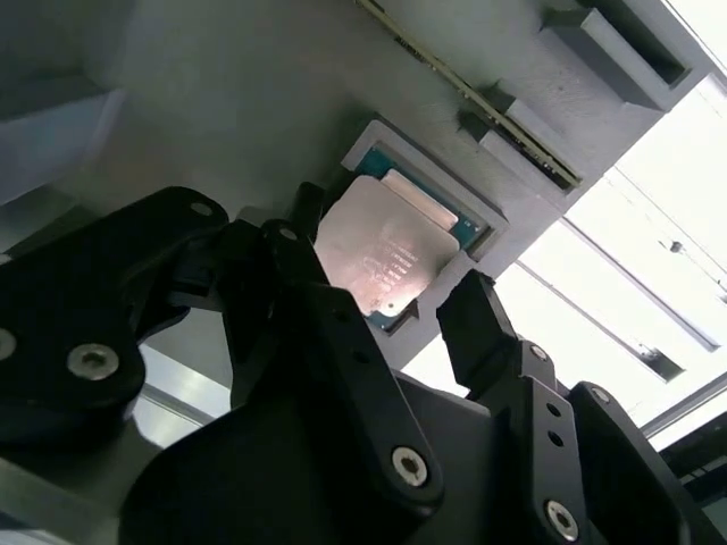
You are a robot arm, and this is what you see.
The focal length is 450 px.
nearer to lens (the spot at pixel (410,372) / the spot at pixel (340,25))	the spot at pixel (340,25)
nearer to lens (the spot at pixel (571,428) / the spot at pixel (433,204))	the spot at pixel (571,428)
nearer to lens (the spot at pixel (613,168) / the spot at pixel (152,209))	the spot at pixel (152,209)
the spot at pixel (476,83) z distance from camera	14 cm
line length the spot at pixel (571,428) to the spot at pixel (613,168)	11 cm
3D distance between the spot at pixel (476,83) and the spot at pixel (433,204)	4 cm
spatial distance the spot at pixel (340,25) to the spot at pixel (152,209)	8 cm
